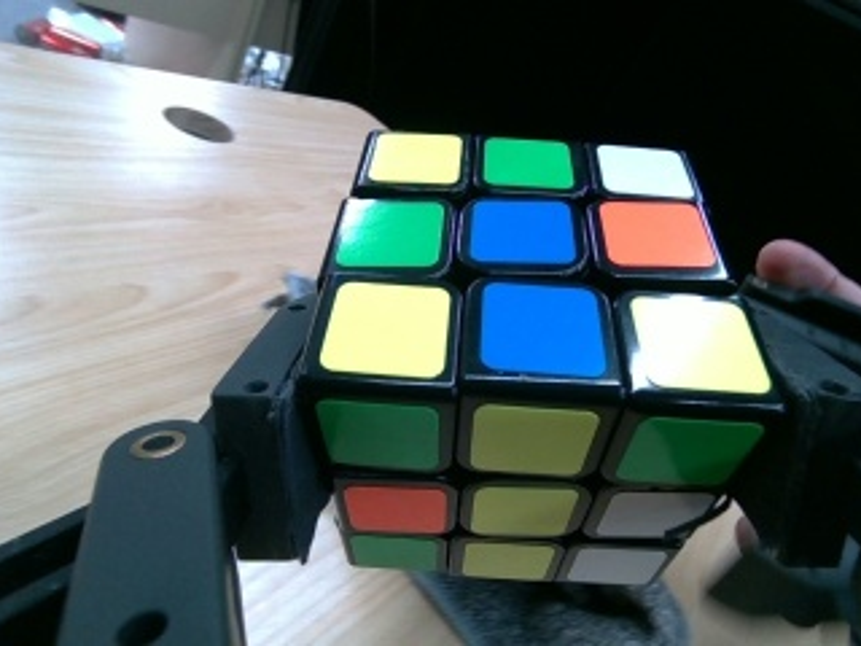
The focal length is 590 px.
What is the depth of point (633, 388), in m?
0.071
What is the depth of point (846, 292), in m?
0.205
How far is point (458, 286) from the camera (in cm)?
8.8
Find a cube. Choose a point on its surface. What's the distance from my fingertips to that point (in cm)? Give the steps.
Where the fingertips would meet: pixel (506, 333), depth: about 11.2 cm
Cube: pixel (531, 364), depth: about 7.3 cm
Ahead = object depth - fingertip depth = 7.3 - 11.2 = -3.9 cm
Right of the fingertips: about 0.0 cm
Down from the fingertips: about 0.3 cm
Straight-line distance = sqrt(ahead^2 + right^2 + down^2) = sqrt((-3.9)^2 + 0.0^2 + 0.3^2) = 3.9 cm
